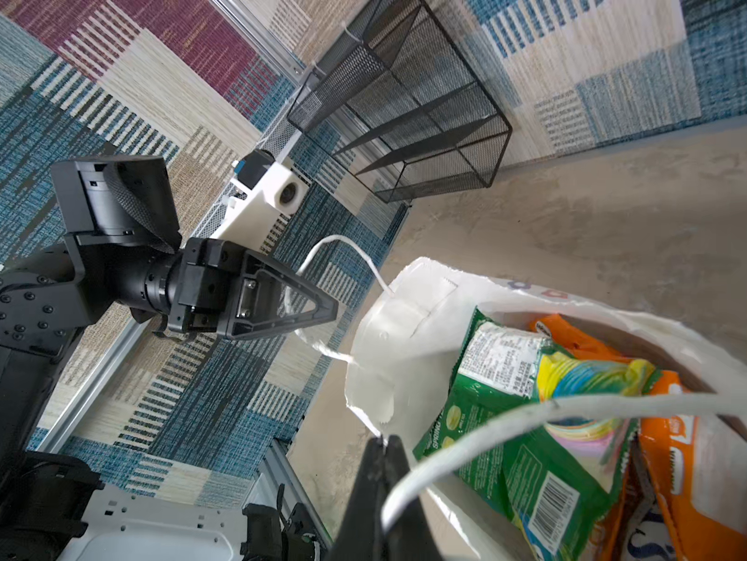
**Would the white label @ (501,351) go between two walls 3 centimetres apart?**
no

**Given the green packet @ (529,478) and the orange snack packet @ (700,458), return the one closer to the camera. Use a full sentence.**
Between the green packet @ (529,478) and the orange snack packet @ (700,458), the one that comes first in depth is the orange snack packet.

